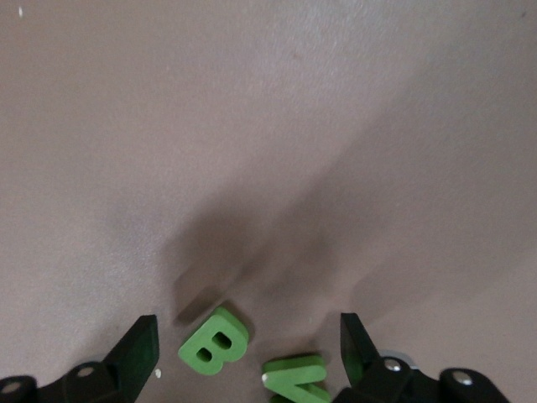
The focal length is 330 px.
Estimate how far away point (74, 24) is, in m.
0.139
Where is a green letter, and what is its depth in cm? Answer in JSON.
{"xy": [219, 342], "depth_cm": 16.1}
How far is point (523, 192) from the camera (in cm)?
14.6
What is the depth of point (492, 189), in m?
0.146
